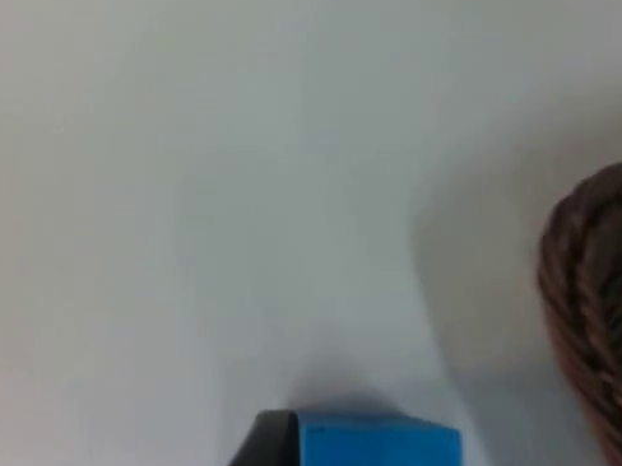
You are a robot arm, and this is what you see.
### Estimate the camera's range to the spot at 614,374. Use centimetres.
23 centimetres.

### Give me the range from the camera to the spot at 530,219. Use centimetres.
31 centimetres.

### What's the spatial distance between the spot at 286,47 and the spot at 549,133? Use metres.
0.11 metres.

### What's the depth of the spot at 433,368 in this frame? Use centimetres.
29 centimetres.

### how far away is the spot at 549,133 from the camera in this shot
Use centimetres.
31 centimetres.

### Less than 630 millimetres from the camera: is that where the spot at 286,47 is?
Yes.

